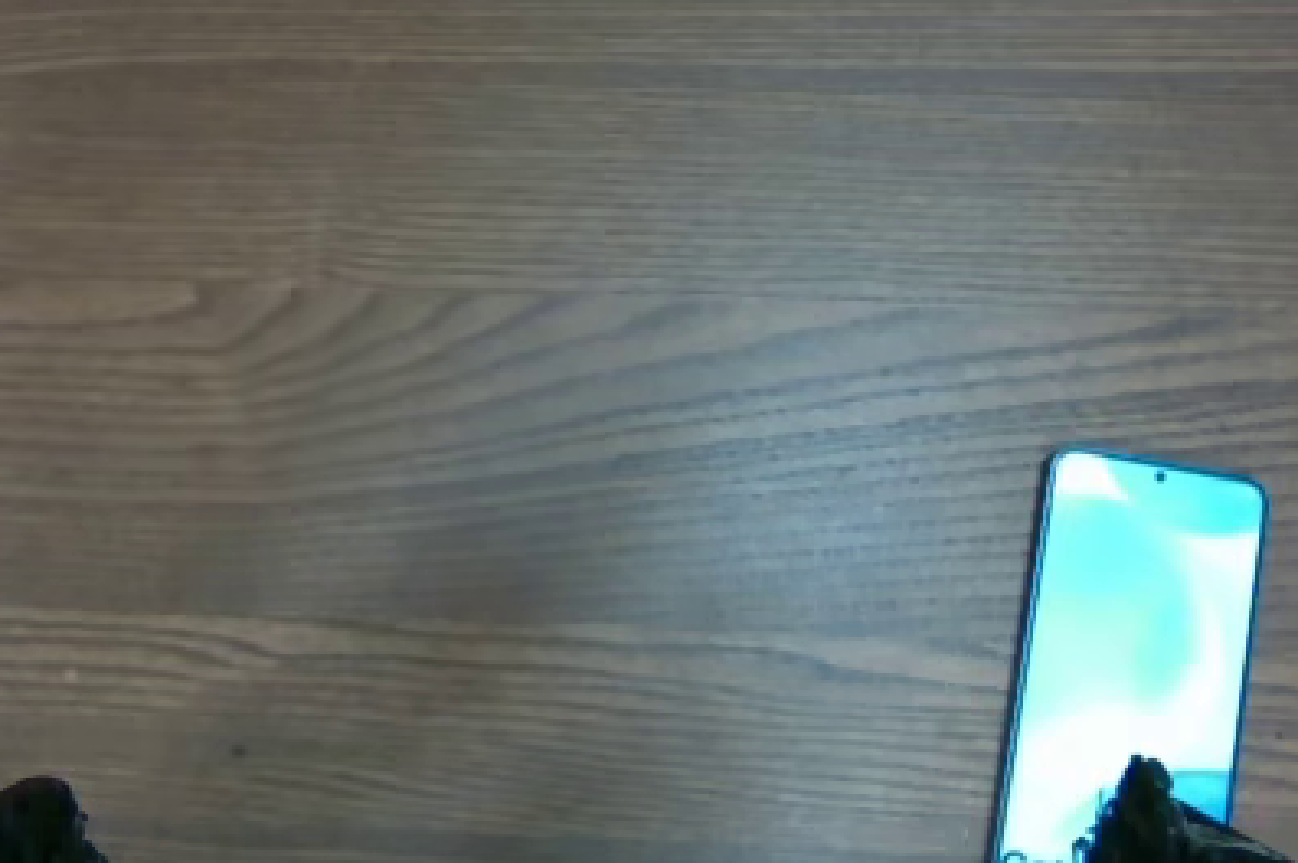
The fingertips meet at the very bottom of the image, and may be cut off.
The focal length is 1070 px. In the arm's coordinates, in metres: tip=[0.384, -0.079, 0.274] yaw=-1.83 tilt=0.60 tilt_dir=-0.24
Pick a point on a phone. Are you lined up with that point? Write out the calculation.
Phone: pixel (1152, 527)
Where the gripper would land if lowered vertically: (613, 680)
Error right in the image ~ 0.185 m
Error up in the image ~ 0.054 m
Image right, in the arm's axes = (cos(yaw), sin(yaw)) = (cos(-1.83), sin(-1.83)) = (-0.256, -0.967)
Image up, in the arm's axes = (-sin(yaw), cos(yaw)) = (0.967, -0.256)
Move = error right * image right + error up * image up = 0.185 * (-0.256, -0.967) + 0.054 * (0.967, -0.256) = (0.005, -0.193) m
New position = tip + move = (0.384, -0.079) + (0.005, -0.193) = (0.389, -0.272) m
Length of the move = sqrt(0.005**2 + (-0.193)**2) = 0.193 m
Lined up (within 0.02 m)? 0.193 >= 0.02, so no
